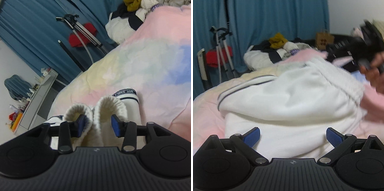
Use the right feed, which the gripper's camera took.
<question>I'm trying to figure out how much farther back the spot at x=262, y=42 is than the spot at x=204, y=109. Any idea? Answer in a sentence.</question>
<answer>The distance from the camera to the spot at x=262, y=42 exceeds that to the spot at x=204, y=109 by 1.00 metres.</answer>
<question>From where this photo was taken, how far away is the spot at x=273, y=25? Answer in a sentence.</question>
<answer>From the lens, the spot at x=273, y=25 is about 1.44 metres away.</answer>
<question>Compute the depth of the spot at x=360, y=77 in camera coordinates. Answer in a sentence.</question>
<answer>The distance between the lens and the spot at x=360, y=77 is 0.43 metres.</answer>
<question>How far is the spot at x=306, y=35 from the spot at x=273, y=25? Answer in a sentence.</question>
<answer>The distance of the spot at x=306, y=35 from the spot at x=273, y=25 is about 0.61 metres.</answer>
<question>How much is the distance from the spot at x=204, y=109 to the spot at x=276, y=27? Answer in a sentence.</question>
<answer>As the crow flies, the spot at x=204, y=109 to the spot at x=276, y=27 is 1.59 metres.</answer>
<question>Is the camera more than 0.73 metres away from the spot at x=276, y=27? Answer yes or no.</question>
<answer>yes</answer>
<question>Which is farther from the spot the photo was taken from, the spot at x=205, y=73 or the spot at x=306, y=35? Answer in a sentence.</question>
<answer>Between the spot at x=205, y=73 and the spot at x=306, y=35, the one lying at greater depth is the spot at x=306, y=35.</answer>
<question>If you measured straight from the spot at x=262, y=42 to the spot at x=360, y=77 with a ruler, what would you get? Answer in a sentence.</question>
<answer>The real-world distance between the spot at x=262, y=42 and the spot at x=360, y=77 is approximately 1.31 metres.</answer>
